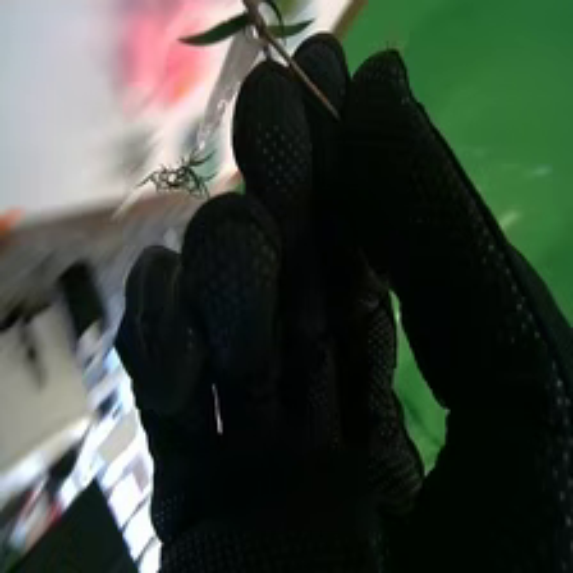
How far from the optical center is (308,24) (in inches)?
13.06

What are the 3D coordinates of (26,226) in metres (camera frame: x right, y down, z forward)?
(-0.206, -0.026, 0.225)

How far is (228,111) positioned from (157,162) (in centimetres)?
8.1

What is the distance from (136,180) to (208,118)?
0.259 feet

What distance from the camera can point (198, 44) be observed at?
0.23m

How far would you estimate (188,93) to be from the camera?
0.831 feet

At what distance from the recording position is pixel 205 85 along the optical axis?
0.26m

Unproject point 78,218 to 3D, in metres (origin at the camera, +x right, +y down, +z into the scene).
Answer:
(-0.193, -0.034, 0.261)

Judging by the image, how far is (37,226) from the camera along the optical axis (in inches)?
9.13

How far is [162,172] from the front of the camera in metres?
0.30

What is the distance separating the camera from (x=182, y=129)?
0.927 feet

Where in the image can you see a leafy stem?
(264, 29)

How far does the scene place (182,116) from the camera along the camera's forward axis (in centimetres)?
27.0
